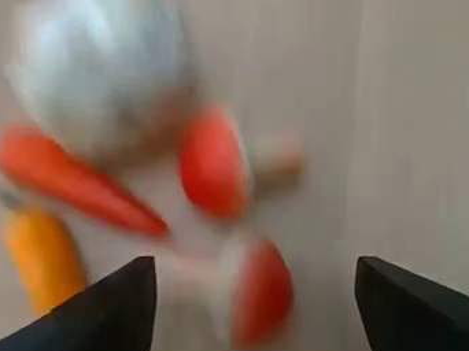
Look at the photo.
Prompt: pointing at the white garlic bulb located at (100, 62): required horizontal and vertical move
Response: left 37 mm and up 52 mm

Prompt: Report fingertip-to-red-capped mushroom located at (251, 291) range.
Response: 5 mm

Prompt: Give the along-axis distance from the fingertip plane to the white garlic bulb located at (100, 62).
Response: 8 mm

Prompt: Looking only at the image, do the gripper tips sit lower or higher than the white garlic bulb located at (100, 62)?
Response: lower

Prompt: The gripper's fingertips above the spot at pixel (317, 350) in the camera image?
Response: yes

